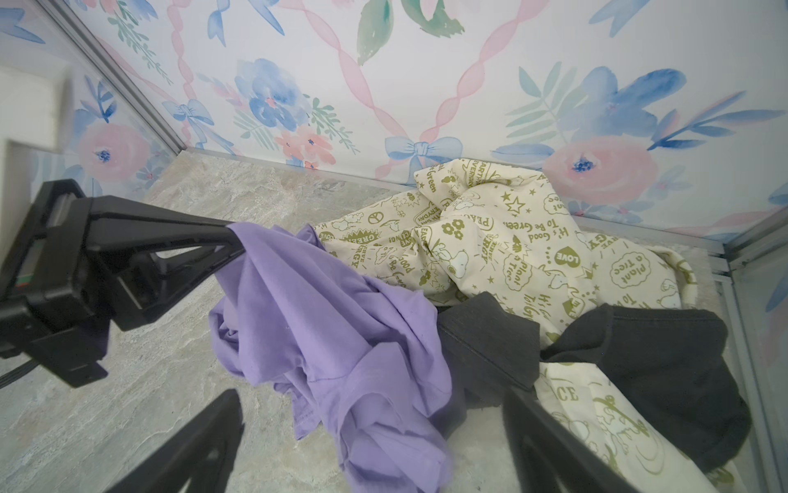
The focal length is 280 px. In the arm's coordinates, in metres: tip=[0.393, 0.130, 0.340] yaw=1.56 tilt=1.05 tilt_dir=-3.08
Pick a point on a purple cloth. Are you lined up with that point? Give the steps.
Purple cloth: at (313, 327)
Spot straight below the gripper: (404, 429)
Offset right in the picture ≈ -0.057 m
Offset up in the picture ≈ 0.057 m
Picture right, in the arm's axes = (cos(yaw), sin(yaw)) = (cos(1.56), sin(1.56)) = (0.011, 1.000)
Picture up, in the arm's axes = (-sin(yaw), cos(yaw)) = (-1.000, 0.011)
Move = offset right × picture right + offset up × picture up = -0.057 × (0.011, 1.000) + 0.057 × (-1.000, 0.011) = (-0.058, -0.056) m
New position = tip + move = (0.393, 0.130) + (-0.058, -0.056) = (0.335, 0.074) m
Distance to move = √((-0.058)² + (-0.056)²) = 0.081 m
Lined up (within 0.02 m)? 0.081 ≥ 0.02, so no
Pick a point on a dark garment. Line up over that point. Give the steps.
Dark garment: at (655, 350)
Spot straight below the gripper: (404, 429)
Offset right in the picture ≈ 0.296 m
Offset up in the picture ≈ 0.067 m
Picture right, in the arm's axes = (cos(yaw), sin(yaw)) = (cos(1.56), sin(1.56)) = (0.011, 1.000)
Picture up, in the arm's axes = (-sin(yaw), cos(yaw)) = (-1.000, 0.011)
Move = offset right × picture right + offset up × picture up = 0.296 × (0.011, 1.000) + 0.067 × (-1.000, 0.011) = (-0.064, 0.297) m
New position = tip + move = (0.393, 0.130) + (-0.064, 0.297) = (0.329, 0.427) m
Distance to move = √((-0.064)² + 0.297²) = 0.304 m
Lined up before moving (within 0.02 m)? 0.304 ≥ 0.02, so no
